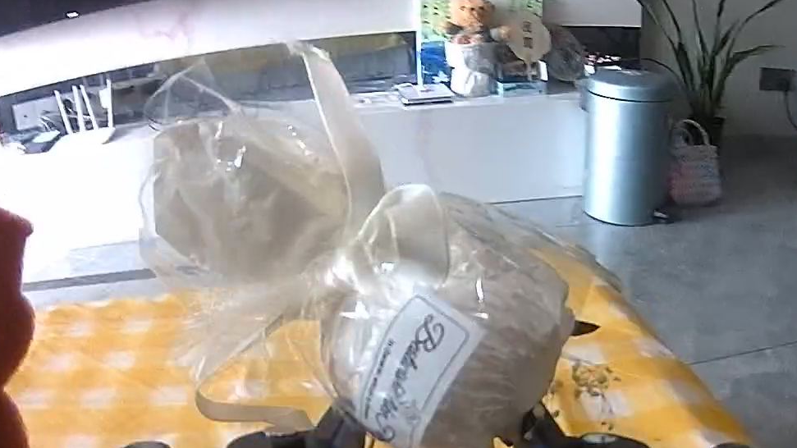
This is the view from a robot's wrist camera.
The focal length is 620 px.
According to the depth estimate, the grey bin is 5 ft from the camera.
